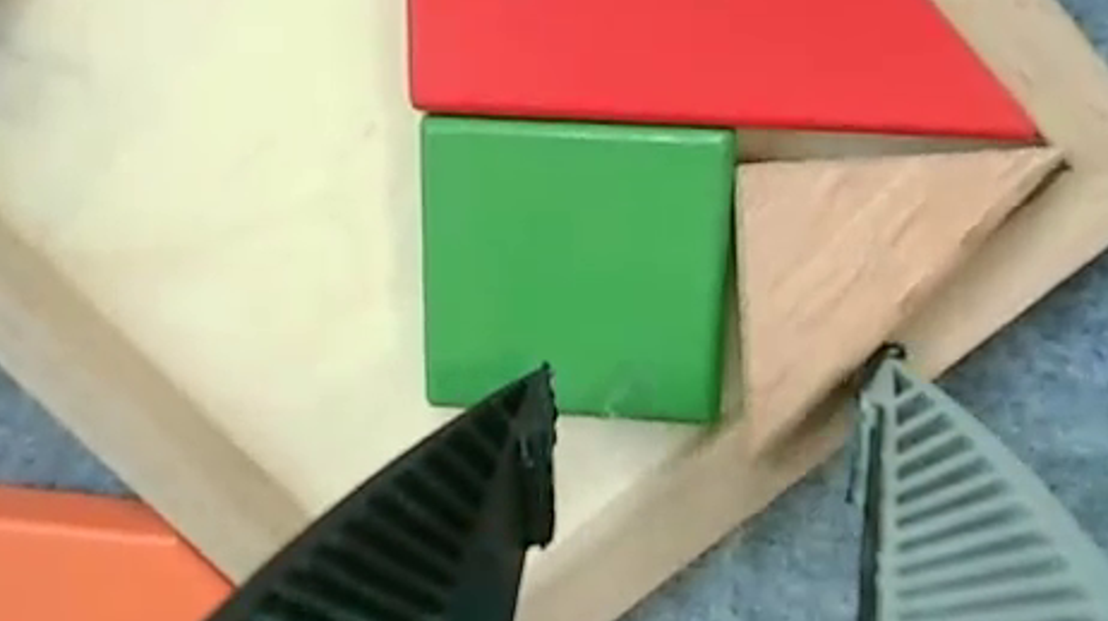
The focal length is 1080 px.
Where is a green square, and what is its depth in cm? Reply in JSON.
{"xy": [579, 260], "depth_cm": 12.5}
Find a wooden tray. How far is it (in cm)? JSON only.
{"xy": [61, 363], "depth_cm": 13.7}
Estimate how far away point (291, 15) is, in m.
0.13
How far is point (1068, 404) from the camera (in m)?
0.13
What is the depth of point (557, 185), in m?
0.12
